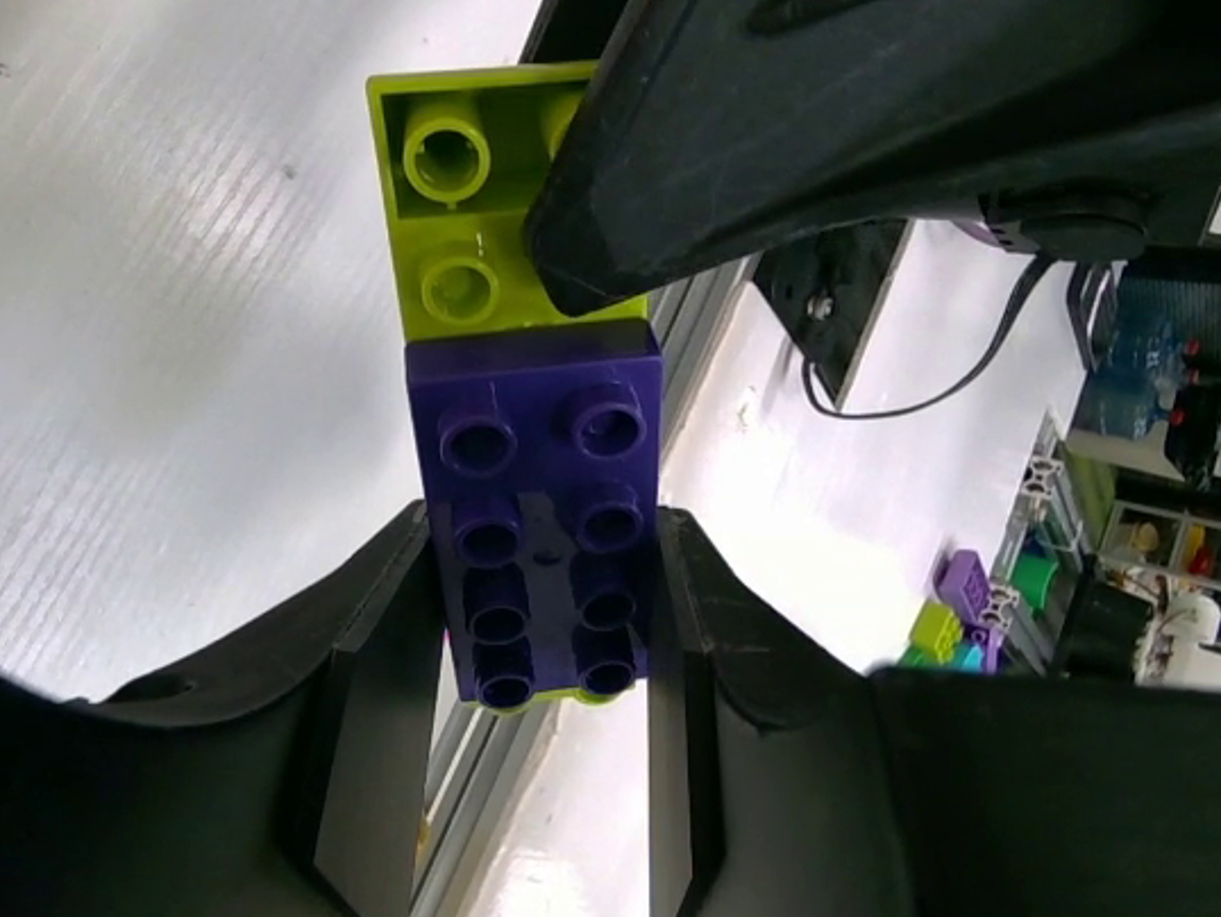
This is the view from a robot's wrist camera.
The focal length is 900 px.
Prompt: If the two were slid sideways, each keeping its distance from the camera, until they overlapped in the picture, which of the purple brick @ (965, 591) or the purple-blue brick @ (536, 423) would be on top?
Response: The purple-blue brick.

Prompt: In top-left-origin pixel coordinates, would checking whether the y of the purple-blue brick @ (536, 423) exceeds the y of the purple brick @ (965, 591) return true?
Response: No.

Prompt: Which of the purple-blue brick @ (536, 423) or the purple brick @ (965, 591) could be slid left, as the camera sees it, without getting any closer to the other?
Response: The purple-blue brick.

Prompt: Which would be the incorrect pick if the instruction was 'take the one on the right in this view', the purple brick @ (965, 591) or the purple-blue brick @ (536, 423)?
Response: The purple-blue brick.

